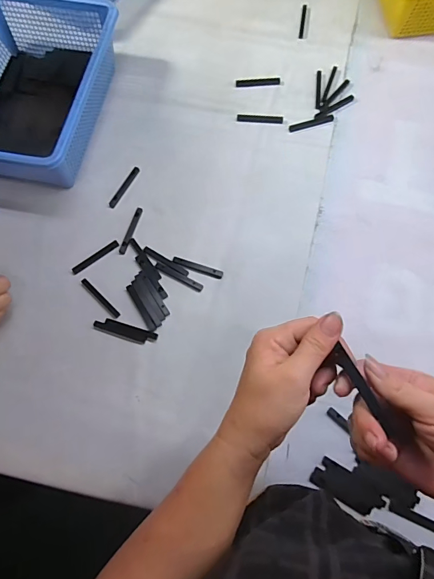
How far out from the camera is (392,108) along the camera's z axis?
0.649 metres

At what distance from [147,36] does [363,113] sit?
0.412m

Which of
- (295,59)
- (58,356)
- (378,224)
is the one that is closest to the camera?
(58,356)

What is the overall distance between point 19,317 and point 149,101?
1.328 ft

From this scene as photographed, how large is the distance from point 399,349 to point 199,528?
0.367 meters

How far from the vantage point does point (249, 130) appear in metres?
0.637

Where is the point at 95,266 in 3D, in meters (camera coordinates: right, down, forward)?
(-0.179, -0.034, 0.568)

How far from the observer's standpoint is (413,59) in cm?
68.5

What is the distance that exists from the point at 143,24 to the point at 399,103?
1.594 feet

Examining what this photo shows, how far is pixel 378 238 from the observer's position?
0.574m

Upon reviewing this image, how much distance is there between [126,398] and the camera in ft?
1.655

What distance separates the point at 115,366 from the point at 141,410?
68 mm

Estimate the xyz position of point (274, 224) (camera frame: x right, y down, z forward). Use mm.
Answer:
(88, -98, 587)

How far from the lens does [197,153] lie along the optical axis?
0.622 metres

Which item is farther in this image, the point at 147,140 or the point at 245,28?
the point at 245,28

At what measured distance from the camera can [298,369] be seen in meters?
0.267

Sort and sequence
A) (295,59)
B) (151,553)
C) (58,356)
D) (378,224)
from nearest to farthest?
(151,553), (58,356), (378,224), (295,59)

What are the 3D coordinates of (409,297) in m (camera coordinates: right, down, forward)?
(0.271, 0.011, 0.545)

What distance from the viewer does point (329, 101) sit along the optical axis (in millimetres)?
655

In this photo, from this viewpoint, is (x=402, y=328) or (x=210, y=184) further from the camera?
(x=210, y=184)

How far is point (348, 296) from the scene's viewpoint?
545 mm

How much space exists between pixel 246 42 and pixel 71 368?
2.080 feet

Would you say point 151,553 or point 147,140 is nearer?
point 151,553
